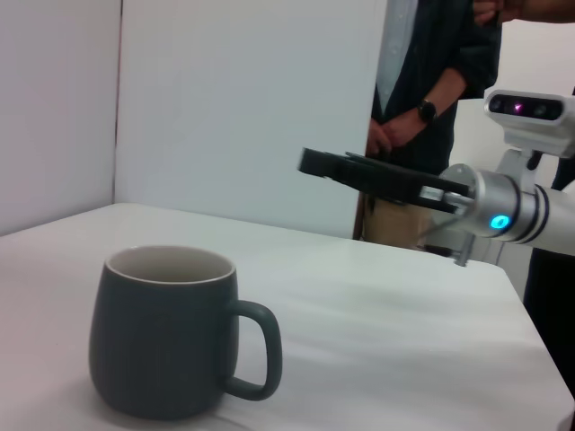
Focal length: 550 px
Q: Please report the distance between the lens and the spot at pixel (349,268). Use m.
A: Roughly 0.679 metres.
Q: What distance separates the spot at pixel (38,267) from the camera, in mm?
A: The depth is 567 millimetres.
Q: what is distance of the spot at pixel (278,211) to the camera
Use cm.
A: About 85.2 centimetres from the camera.
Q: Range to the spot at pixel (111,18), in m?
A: Close to 0.807 metres.
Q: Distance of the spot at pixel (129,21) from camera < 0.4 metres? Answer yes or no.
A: No.
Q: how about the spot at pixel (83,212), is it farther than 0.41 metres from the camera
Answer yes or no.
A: Yes.
